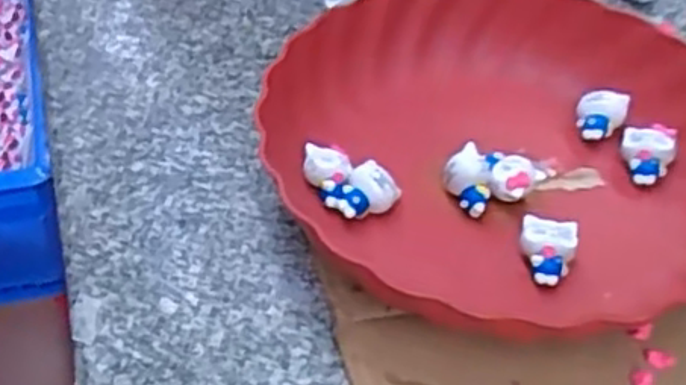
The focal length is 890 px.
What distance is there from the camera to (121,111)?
53.2 cm

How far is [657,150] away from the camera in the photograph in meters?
0.490

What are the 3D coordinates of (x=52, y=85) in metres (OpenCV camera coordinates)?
(-0.182, -0.067, 0.545)

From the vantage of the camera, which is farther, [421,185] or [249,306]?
[421,185]

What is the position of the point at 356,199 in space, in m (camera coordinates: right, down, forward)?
(0.006, 0.003, 0.457)

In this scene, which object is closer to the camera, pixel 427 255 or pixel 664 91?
pixel 427 255

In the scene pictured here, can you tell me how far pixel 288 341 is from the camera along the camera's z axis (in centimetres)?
42.6

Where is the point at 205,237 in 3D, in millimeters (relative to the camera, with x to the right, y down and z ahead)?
(-73, 24, 467)

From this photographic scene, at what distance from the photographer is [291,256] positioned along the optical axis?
46.2 cm

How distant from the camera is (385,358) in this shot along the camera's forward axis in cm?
41.6

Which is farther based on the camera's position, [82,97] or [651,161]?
[82,97]

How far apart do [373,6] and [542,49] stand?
105 millimetres

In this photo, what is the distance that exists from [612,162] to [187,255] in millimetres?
238

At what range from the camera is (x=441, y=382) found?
40.8 cm

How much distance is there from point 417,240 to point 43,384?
106.7 centimetres

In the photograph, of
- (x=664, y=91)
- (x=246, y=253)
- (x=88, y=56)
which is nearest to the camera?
(x=246, y=253)

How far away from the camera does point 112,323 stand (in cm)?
42.6

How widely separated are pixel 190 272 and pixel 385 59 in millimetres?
180

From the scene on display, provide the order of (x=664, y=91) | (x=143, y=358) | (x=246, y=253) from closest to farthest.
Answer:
(x=143, y=358) < (x=246, y=253) < (x=664, y=91)

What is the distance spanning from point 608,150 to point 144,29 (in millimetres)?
301

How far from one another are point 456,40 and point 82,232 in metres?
0.250

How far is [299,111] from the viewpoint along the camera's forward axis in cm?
49.6

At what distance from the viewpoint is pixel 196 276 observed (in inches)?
17.66
